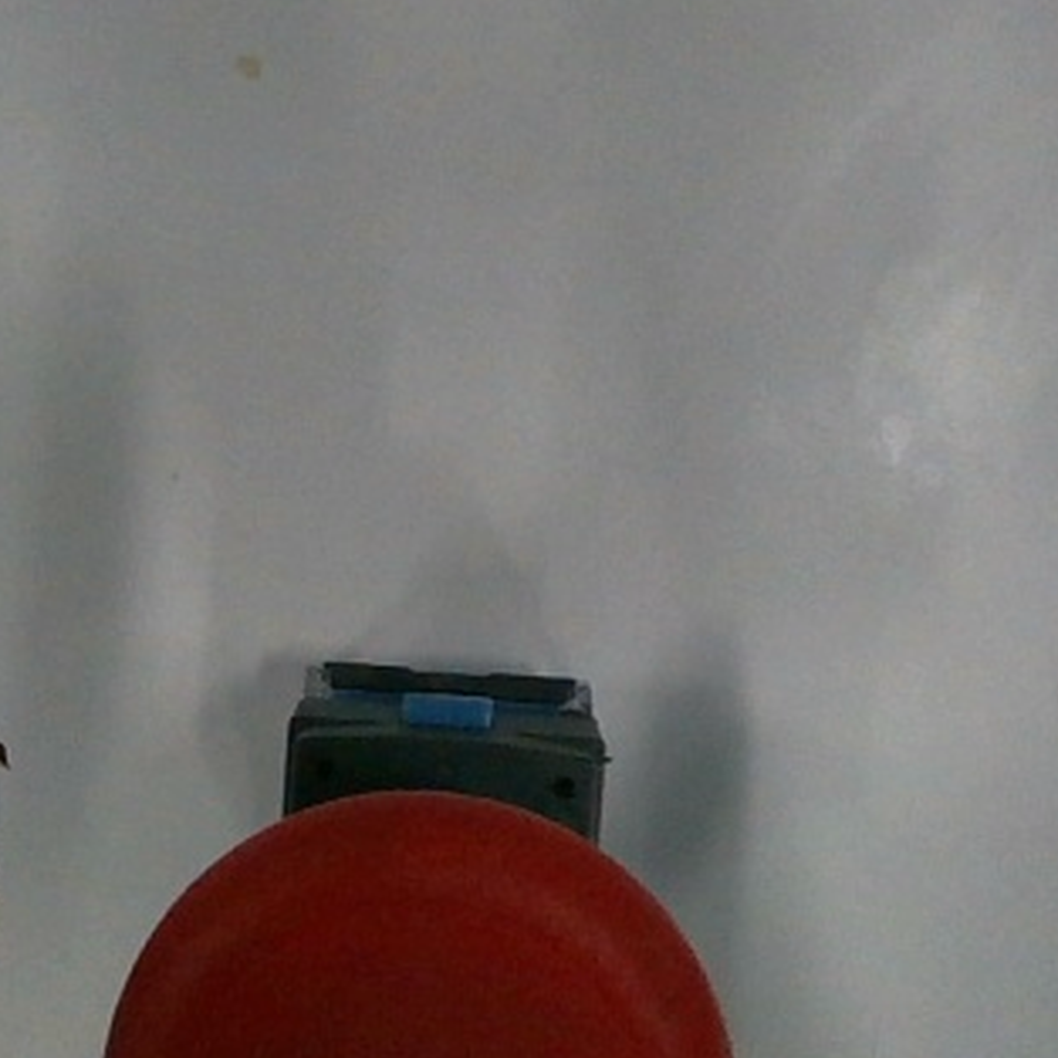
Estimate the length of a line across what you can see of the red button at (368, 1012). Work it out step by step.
Actual span ~ 3.6 cm
Edges: (116, 1012), (718, 1012)
Span in pixels = 718 - 116 = 602 px
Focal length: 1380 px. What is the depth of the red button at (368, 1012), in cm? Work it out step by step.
Distance = focal length * actual span / span in pixels = 1380 * 3.6 / 602 = 8.3 cm
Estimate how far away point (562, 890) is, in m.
0.084
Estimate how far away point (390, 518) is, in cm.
15.1
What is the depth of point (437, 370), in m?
0.152
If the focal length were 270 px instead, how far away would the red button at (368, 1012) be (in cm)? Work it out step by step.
Distance = focal length * actual span / span in pixels = 270 * 3.6 / 602 = 1.6 cm
